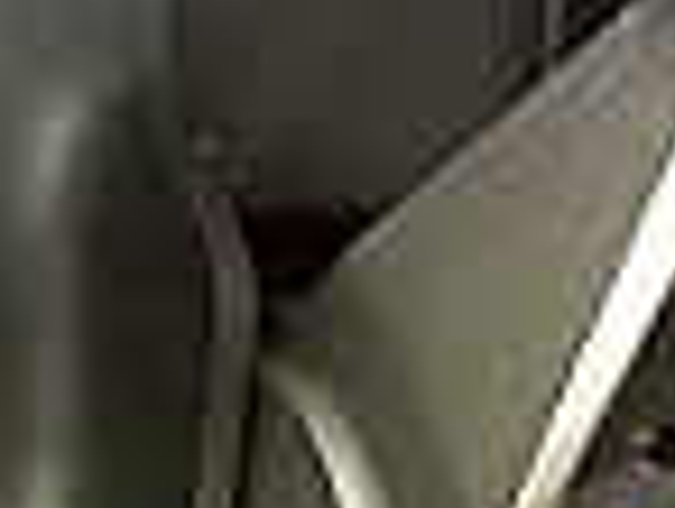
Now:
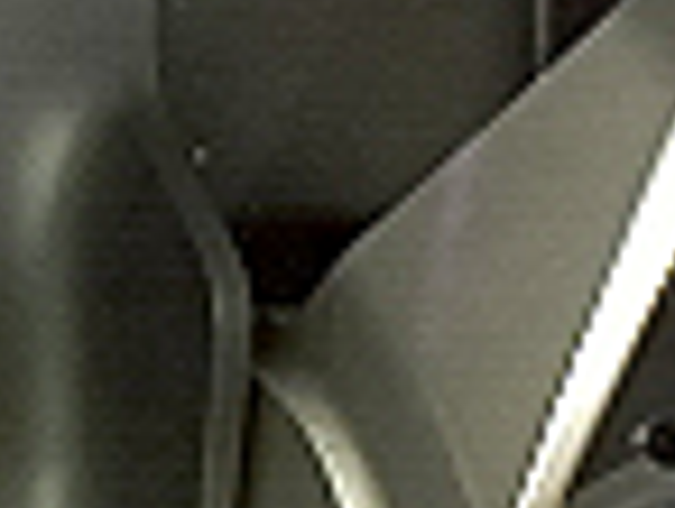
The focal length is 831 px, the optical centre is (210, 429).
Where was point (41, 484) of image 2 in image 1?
[38, 473]
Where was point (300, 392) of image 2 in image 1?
[301, 383]
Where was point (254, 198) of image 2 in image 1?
[262, 188]
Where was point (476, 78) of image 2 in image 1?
[486, 77]
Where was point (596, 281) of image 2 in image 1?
[605, 278]
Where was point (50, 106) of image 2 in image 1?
[61, 83]
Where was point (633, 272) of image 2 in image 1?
[642, 270]
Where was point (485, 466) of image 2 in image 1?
[485, 464]
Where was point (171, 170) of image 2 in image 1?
[179, 160]
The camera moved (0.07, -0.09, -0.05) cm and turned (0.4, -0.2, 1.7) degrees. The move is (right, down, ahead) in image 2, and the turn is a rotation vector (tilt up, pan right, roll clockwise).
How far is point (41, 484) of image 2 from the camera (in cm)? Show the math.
In image 1: (38, 473)
Lens distortion: small
With the camera's turn undone = (38, 473) rotated by (-0.4, 0.2, -1.7) degrees = (42, 484)
Shift in x = 42 − 41 = 1 px, too small to triangulate
Depth ≈ 22.2 cm
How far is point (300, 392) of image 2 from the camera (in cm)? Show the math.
In image 1: (301, 383)
Lens distortion: small
With the camera's turn undone = (301, 383) rotated by (-0.4, 0.2, -1.7) degrees = (303, 386)
Shift in y = 386 − 392 = -6 px, too small to triangulate
Depth ≈ 19.6 cm
